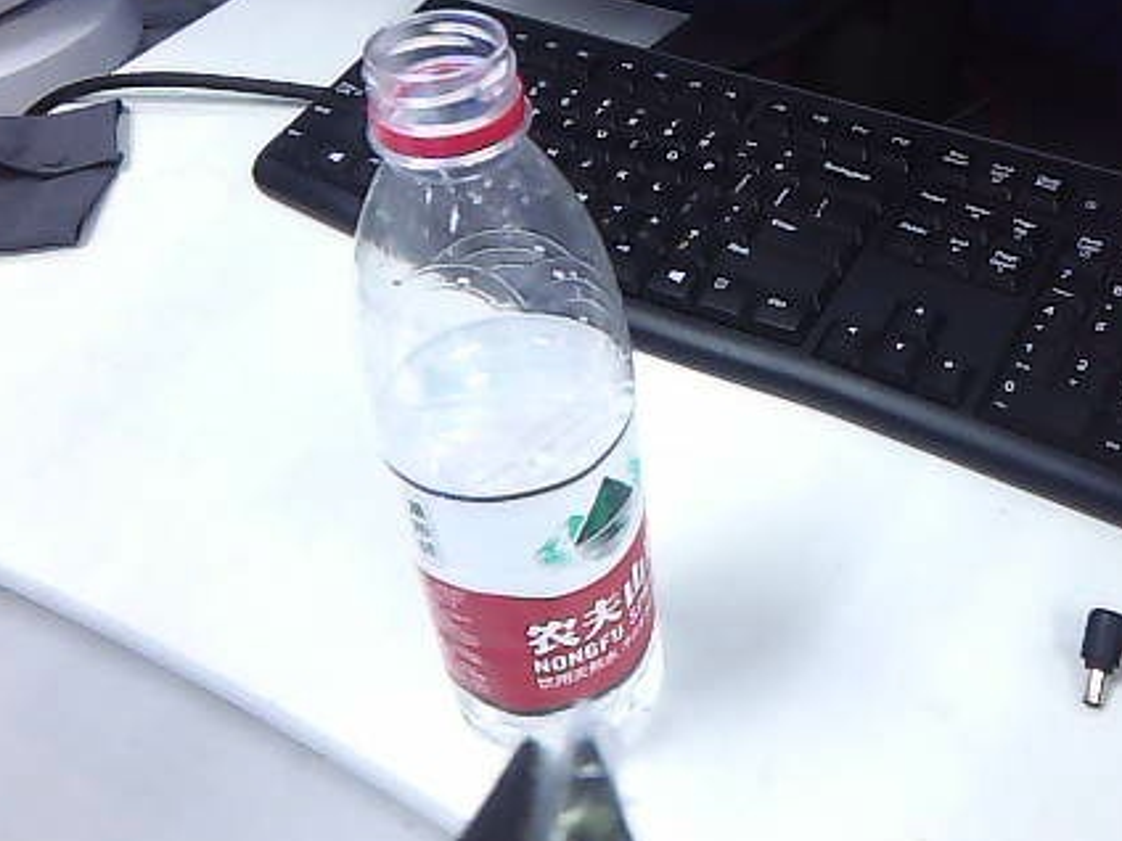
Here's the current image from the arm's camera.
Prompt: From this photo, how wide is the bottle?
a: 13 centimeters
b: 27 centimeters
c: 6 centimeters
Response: c

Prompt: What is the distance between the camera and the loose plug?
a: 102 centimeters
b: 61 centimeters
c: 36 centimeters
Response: c

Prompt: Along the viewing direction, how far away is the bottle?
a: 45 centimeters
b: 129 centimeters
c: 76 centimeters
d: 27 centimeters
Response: d

